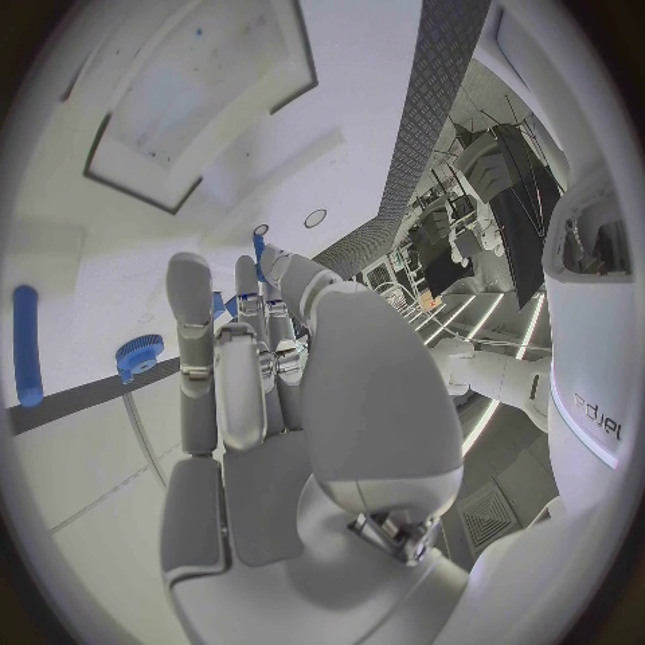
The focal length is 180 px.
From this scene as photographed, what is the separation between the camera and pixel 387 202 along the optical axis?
20.9cm

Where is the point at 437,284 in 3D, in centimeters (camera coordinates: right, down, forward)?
(164.2, -40.8, 211.1)

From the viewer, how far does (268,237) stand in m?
0.137

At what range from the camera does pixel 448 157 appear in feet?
4.115

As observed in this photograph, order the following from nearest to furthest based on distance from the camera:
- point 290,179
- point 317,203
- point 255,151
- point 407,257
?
point 255,151 → point 290,179 → point 317,203 → point 407,257

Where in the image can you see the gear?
[140, 355]

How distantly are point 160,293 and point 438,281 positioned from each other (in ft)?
8.886

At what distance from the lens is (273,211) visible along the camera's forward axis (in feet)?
0.373

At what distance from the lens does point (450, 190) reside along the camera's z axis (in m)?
1.709

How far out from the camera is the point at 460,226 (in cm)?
153.9

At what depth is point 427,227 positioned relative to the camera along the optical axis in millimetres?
1463

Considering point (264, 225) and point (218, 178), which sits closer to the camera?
point (218, 178)

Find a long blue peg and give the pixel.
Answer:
(26,346)

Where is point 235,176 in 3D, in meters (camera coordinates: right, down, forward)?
(-0.039, -0.057, 0.072)

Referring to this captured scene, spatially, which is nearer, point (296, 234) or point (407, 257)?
point (296, 234)

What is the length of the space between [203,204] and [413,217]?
7.556 ft

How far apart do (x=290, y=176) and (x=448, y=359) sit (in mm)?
437

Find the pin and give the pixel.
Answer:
(260, 243)

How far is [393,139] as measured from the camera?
0.315 feet

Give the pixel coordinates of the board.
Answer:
(81,269)

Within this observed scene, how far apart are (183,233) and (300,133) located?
76 millimetres
